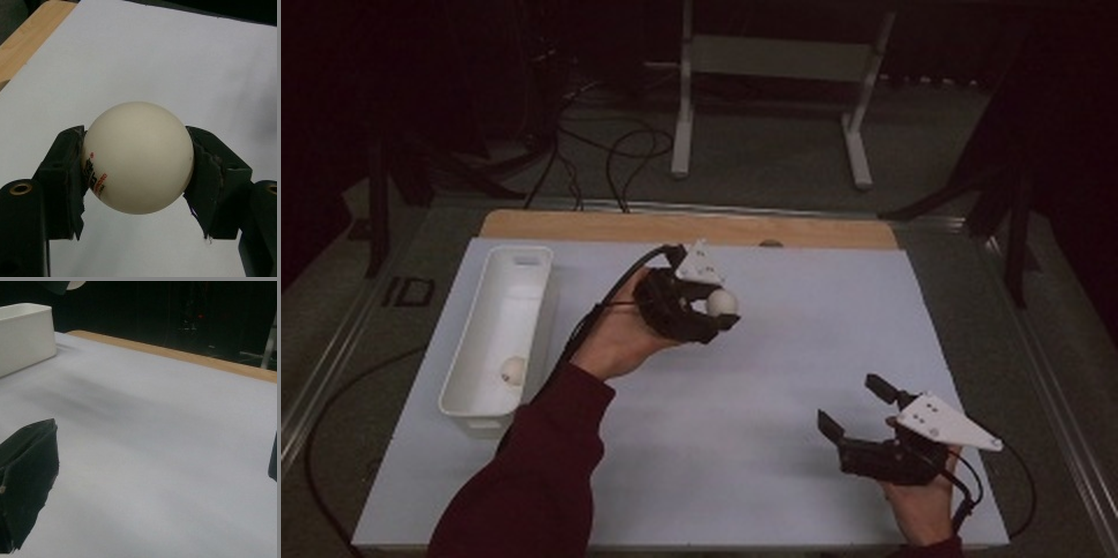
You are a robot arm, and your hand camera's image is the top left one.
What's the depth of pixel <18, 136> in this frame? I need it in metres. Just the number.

0.311

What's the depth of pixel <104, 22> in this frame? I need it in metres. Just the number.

0.430

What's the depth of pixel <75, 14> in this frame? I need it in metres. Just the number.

0.445

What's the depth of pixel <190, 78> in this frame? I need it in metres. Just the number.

0.357

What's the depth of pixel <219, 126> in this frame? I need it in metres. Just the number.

0.316

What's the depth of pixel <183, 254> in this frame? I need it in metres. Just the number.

0.241

